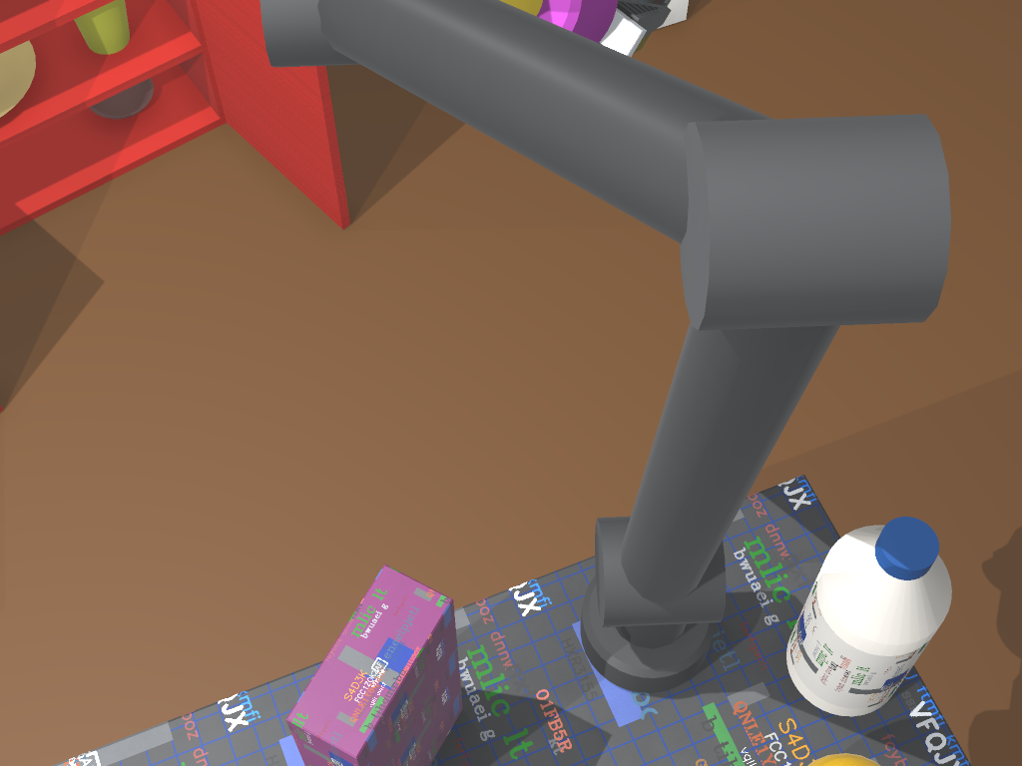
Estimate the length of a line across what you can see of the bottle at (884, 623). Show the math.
Physical size: about 6.8 cm
Edges: (816, 578), (924, 650)
Size in the image = sqrt((924 - 816)^2 + (650 - 578)^2) = 130 px
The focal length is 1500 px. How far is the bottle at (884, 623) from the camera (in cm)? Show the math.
Distance from the camera = focal length * physical size / size in the image = 1500 * 6.8 / 130 = 78.5 cm
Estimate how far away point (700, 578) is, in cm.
79.0
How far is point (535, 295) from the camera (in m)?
2.05
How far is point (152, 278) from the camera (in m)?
2.06
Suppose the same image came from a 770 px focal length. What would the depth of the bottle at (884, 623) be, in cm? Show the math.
Distance from the camera = focal length * physical size / size in the image = 770 * 6.8 / 130 = 40.3 cm
